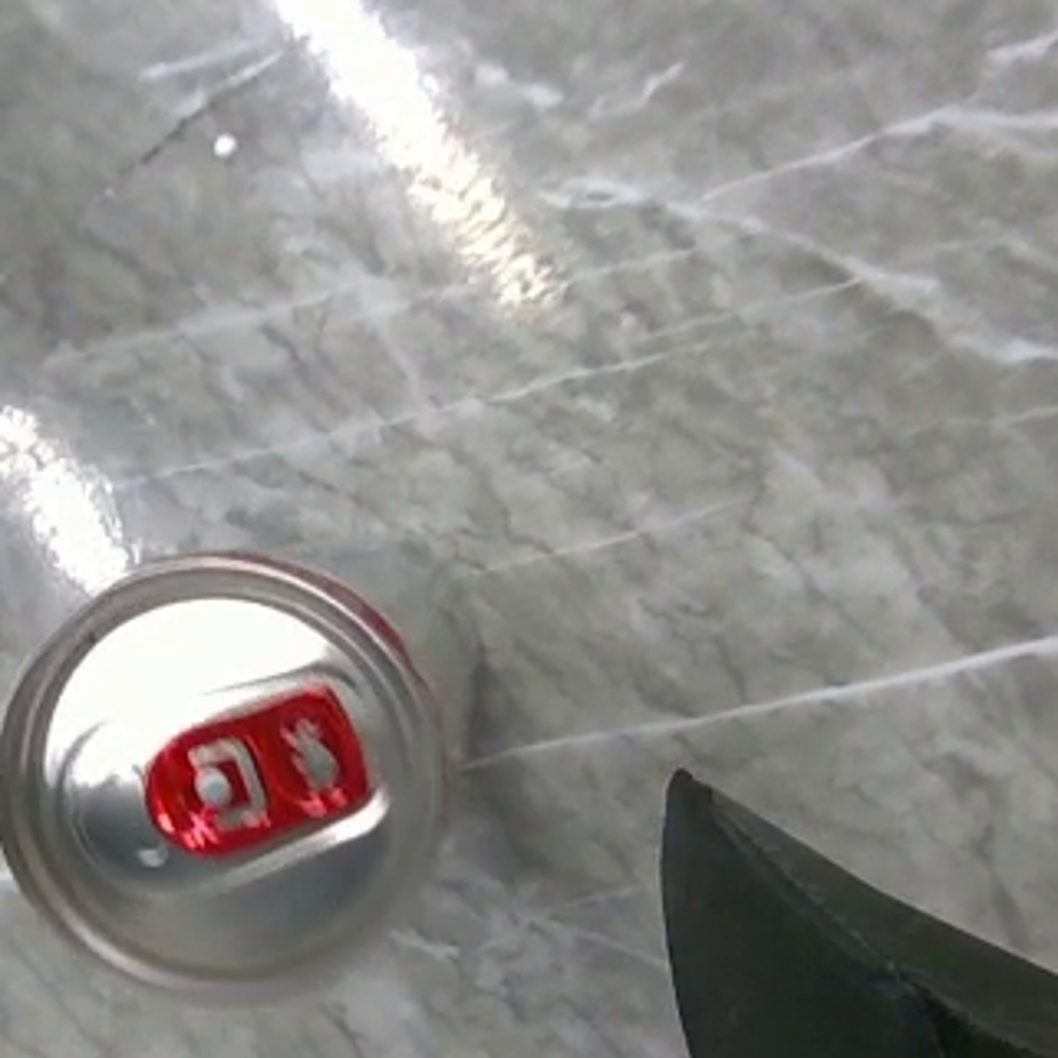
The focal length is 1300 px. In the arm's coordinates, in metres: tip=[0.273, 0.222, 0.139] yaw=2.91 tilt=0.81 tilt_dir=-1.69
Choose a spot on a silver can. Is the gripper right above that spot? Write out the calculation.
Silver can: pixel (229, 746)
Where the gripper would land: (314, 810)
Gap right in the picture ≈ -0.008 m
Gap up in the picture ≈ 0.008 m
Picture right, in the arm's axes = (cos(yaw), sin(yaw)) = (cos(2.91), sin(2.91)) = (-0.973, 0.230)
Picture up, in the arm's axes = (-sin(yaw), cos(yaw)) = (-0.230, -0.973)
Move = gap right × picture right + gap up × picture up = -0.008 × (-0.973, 0.230) + 0.008 × (-0.230, -0.973) = (0.006, -0.010) m
New position = tip + move = (0.273, 0.222) + (0.006, -0.010) = (0.279, 0.212) m
Distance to move = √(0.006² + (-0.010)²) = 0.012 m
Lined up (within 0.02 m)? 0.012 < 0.02, so yes
